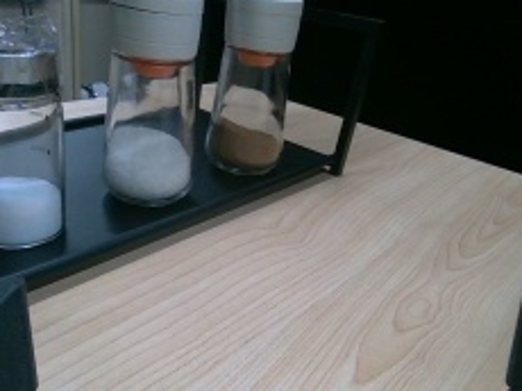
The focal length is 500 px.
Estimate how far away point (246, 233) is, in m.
0.38
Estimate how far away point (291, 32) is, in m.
0.39
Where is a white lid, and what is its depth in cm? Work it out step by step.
Position in the image: (155, 17)
Opposite edges: (112, 26), (198, 26)
Size in pixels = 198 − 112 = 86 px
True size ≈ 5.6 cm
Distance from the camera = focal length × true size / size in pixels = 500 × 5.6 / 86 = 32.6 cm
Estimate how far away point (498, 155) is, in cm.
74.1
